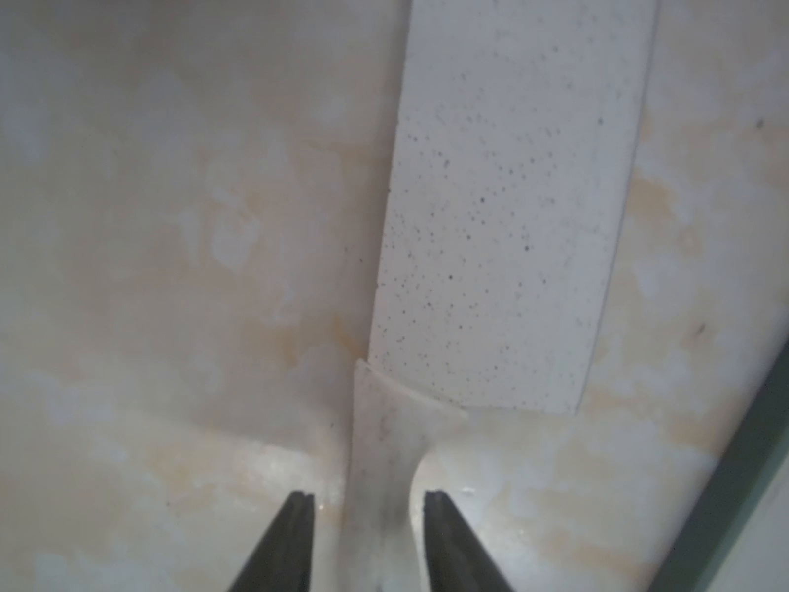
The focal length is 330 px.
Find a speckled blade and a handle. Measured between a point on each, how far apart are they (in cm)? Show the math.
Speckled blade: pixel (503, 231), depth: about 9.5 cm
Handle: pixel (378, 492), depth: about 10.6 cm
Gap in the image plane: about 8.3 cm
Depth gap = 10.6 - 9.5 = 1.1 cm
Straight-line distance = sqrt(gap in the image plane^2 + depth gap^2) = sqrt(8.3^2 + 1.1^2) = 8.4 cm
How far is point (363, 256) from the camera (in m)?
0.098
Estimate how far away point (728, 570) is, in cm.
11.3
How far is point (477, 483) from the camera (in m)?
0.109
